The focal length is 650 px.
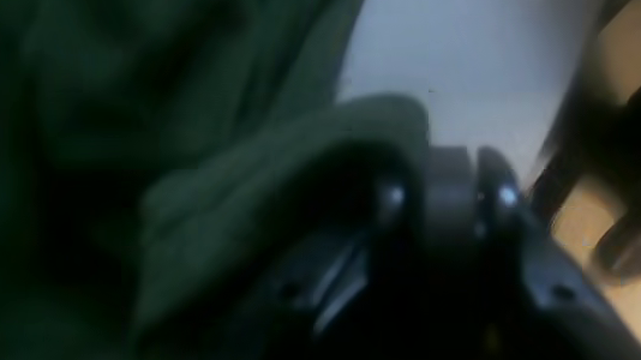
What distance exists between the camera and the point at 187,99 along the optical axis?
228 mm

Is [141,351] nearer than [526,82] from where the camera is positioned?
Yes

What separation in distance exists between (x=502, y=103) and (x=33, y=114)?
6.60 inches

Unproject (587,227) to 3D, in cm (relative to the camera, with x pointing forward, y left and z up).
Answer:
(114.1, -49.3, -8.6)

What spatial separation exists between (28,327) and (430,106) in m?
0.15

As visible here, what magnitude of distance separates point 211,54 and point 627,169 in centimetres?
114.8

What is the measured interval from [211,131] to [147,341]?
71 mm

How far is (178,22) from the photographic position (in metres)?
0.24

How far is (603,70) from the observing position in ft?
4.13

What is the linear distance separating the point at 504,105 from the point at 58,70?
16.1 cm

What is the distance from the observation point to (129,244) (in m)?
0.21

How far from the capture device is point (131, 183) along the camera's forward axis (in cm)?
21.3

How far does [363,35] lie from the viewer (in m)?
0.26

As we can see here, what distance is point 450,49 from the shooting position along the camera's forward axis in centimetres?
26.9

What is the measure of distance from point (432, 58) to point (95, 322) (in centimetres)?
15.6

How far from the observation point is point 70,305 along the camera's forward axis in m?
0.20

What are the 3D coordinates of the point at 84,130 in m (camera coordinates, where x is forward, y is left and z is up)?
(0.215, 0.069, 0.014)

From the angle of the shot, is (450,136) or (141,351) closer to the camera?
(141,351)

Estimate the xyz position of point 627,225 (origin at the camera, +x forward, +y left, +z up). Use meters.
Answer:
(1.141, -0.572, -0.082)

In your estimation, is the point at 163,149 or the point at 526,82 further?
the point at 526,82

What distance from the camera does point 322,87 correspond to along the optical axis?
242 mm
